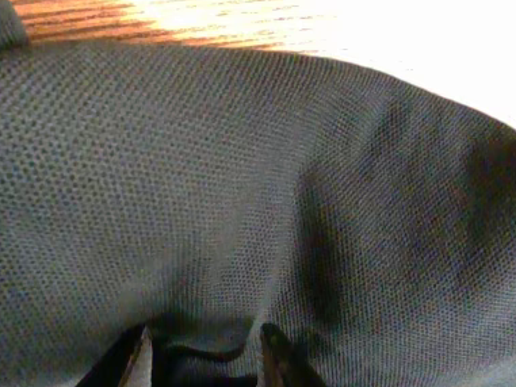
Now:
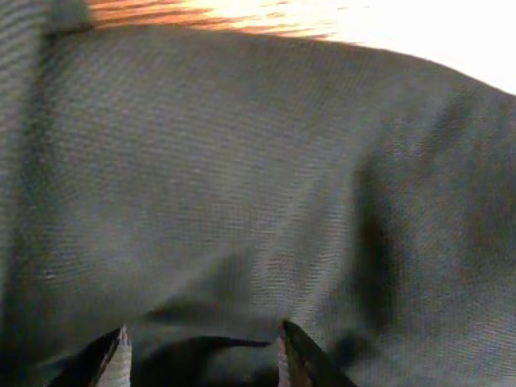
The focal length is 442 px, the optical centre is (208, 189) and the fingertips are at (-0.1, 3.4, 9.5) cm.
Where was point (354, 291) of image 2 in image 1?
[303, 293]
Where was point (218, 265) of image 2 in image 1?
[166, 277]
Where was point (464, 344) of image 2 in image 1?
[409, 341]
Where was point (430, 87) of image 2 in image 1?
[366, 91]
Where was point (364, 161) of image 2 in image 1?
[307, 165]
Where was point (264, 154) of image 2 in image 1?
[204, 162]
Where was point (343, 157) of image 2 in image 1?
[285, 162]
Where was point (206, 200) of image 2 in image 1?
[147, 212]
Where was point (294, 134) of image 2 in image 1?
[233, 141]
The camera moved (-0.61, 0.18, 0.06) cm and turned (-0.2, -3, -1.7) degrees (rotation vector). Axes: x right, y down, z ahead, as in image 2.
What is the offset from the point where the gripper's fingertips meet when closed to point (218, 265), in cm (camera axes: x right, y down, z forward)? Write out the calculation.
Same point in image 1: (166, 277)
Lens distortion: small
Corrected for the turn = (166, 277) rotated by (0.2, 3, 1.7) degrees = (187, 274)
Shift in x = 187 - 218 = -31 px
Pixels from centre = 187 - 208 = -21 px
Depth = (focal length * move right - pixels from centre * move ahead) / shift = (442 * (-0.61) - (-21) * 0.06) / (-31) = (-269.62 - (-1.26)) / (-31) = -268.36 / (-31) = 8.7 cm
Right of the camera = (x - centre x) * depth / focal length = (218 - 208) * 8.7 / 442 = 0.2 cm
Down from the camera = (y - centre y) * depth / focal length = (265 - 189) * 8.7 / 442 = 1.5 cm
Offset = (right, down, depth) - fingertips = (0.2, 1.5, 8.7) - (-0.1, 3.4, 9.5) = (0.3, -1.9, -0.8) cm
Between the fingers? no
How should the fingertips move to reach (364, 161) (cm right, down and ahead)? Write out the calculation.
Same point in image 1: (307, 165)
Lens distortion: small
Corrected for the turn = (307, 165) rotated by (0.2, 3, 1.7) degrees = (332, 166)
Shift in x = 332 - 364 = -32 px
Pixels from centre = 332 - 208 = 124 px
Depth = (focal length * move right - pixels from centre * move ahead) / shift = (442 * (-0.61) - 124 * 0.06) / (-32) = (-269.62 - 7.44) / (-32) = -277.06 / (-32) = 8.7 cm
Right of the camera = (x - centre x) * depth / focal length = (364 - 208) * 8.7 / 442 = 3.1 cm
Down from the camera = (y - centre y) * depth / focal length = (161 - 189) * 8.7 / 442 = -0.6 cm
Offset = (right, down, depth) - fingertips = (3.1, -0.6, 8.7) - (-0.1, 3.4, 9.5) = (3.2, -4.0, -0.8) cm
Between the fingers? no
